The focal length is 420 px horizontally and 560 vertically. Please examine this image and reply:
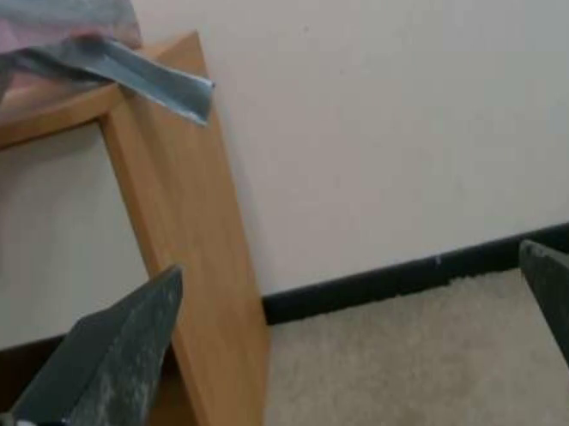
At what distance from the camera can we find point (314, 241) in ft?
2.58

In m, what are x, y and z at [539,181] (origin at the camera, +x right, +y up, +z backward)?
(0.465, 0.044, -0.729)

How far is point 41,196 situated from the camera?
393 millimetres

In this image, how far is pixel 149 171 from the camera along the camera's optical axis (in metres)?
0.42

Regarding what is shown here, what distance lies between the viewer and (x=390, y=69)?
0.68m

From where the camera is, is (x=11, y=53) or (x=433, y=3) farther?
(x=433, y=3)

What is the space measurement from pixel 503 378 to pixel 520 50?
0.40 m

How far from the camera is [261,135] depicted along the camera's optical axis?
727 mm

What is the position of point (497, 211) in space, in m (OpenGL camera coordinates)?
(0.397, 0.003, -0.751)

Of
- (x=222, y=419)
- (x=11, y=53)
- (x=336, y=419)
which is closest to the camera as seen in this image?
(x=11, y=53)

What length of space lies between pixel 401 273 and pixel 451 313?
108mm

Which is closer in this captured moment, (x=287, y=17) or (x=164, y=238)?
(x=164, y=238)

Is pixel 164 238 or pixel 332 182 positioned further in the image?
pixel 332 182

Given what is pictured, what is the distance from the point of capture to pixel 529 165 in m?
0.72

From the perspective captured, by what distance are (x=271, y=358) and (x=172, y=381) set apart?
0.594 feet

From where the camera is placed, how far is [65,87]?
15.48 inches

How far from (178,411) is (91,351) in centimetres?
59.5

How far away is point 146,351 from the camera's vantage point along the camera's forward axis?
10.5 cm

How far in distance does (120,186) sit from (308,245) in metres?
0.45

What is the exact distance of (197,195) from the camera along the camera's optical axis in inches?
21.38

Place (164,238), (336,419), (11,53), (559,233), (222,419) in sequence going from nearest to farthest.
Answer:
(11,53)
(164,238)
(222,419)
(336,419)
(559,233)

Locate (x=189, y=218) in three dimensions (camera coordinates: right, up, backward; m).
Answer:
(-0.109, -0.005, -0.505)

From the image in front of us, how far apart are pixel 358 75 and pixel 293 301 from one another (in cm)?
34.4
